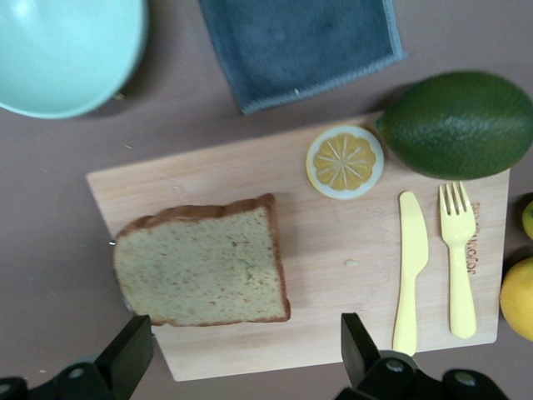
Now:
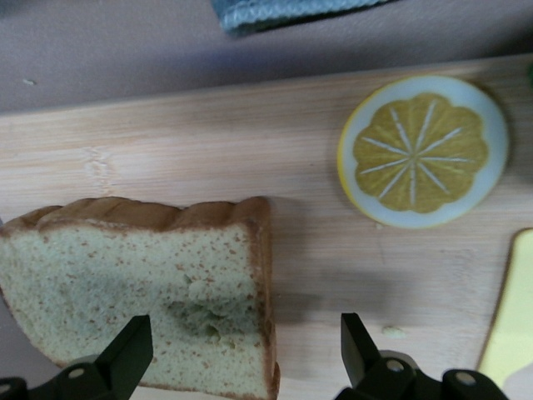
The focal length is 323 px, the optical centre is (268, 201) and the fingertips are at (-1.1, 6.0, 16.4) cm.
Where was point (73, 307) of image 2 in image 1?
[163, 276]
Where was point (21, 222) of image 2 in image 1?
[134, 225]
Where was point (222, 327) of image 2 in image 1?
[255, 271]
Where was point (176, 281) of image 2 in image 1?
[227, 246]
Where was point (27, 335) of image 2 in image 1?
[129, 302]
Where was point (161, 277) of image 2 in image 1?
[218, 245]
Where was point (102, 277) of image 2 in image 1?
[183, 252]
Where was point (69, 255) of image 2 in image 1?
[164, 241]
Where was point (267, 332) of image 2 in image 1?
[281, 269]
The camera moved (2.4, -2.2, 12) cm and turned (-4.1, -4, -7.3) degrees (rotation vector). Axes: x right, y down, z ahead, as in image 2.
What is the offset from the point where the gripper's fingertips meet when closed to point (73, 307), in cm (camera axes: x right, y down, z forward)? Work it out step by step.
Same point in image 1: (163, 276)
Lens distortion: small
Without the rotation = (163, 276) rotated by (4.1, 4, 7.3) degrees = (182, 239)
Disparity in x = 182 - 73 = 109 px
Pixels from centre = 182 - 268 = -86 px
Depth = (focal length · move right - pixels from centre · move ahead) / disparity = (323 · 2.4 - (-86) · 12) / 109 = (775.2 - (-1032)) / 109 = 1807.2 / 109 = 16.6 cm
Right of the camera ≈ -10.2 cm
Down from the camera ≈ 5.5 cm
Offset = (right, down, depth) - fingertips = (-10.2, 5.5, 16.6) - (-1.1, 6.0, 16.4) = (-9.1, -0.5, 0.2) cm
If I closed now, would that point be between the fingertips? no
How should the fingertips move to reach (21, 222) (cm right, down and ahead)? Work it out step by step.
Same point in image 1: (134, 225)
Lens distortion: small
Without the rotation = (134, 225) rotated by (4.1, 4, 7.3) degrees = (159, 186)
Disparity in x = 159 - 21 = 138 px
Pixels from centre = 159 - 268 = -109 px
Depth = (focal length · move right - pixels from centre · move ahead) / disparity = (323 · 2.4 - (-109) · 12) / 138 = (775.2 - (-1308)) / 138 = 2083.2 / 138 = 15.1 cm
Right of the camera ≈ -11.7 cm
Down from the camera ≈ 1.0 cm
Offset = (right, down, depth) - fingertips = (-11.7, 1.0, 15.1) - (-1.1, 6.0, 16.4) = (-10.6, -5.0, -1.3) cm
If I closed now, would that point be between the fingertips? no
